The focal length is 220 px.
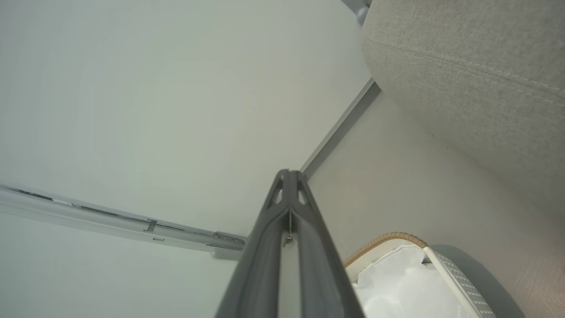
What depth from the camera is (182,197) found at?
0.79 m

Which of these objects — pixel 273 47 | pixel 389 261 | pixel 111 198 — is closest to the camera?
pixel 389 261

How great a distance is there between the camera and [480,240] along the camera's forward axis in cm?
35.4

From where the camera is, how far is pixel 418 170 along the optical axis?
1.627 feet

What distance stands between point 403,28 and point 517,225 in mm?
351

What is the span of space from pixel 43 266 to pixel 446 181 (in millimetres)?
979

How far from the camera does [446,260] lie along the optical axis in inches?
12.52

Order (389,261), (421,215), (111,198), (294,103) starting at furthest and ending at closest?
(111,198) → (294,103) → (421,215) → (389,261)

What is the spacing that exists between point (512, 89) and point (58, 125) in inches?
34.41

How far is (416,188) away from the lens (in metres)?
0.48

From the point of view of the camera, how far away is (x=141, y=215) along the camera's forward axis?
80.6cm

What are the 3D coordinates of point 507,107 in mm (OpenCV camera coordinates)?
(165, -37, 151)

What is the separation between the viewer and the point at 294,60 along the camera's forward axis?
1.904ft

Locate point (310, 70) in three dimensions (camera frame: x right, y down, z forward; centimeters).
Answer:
(7.8, -24.3, 60.1)

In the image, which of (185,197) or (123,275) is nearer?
(123,275)

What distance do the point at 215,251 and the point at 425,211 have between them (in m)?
0.68

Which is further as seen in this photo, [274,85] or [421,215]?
[274,85]

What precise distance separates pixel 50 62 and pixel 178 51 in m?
0.30

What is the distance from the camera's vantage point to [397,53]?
261 mm

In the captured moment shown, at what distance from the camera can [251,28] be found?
0.53 m

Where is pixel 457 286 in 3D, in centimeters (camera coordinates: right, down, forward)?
(20.6, 15.0, 24.5)

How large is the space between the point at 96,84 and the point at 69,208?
0.40 meters

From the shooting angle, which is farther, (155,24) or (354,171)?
(354,171)
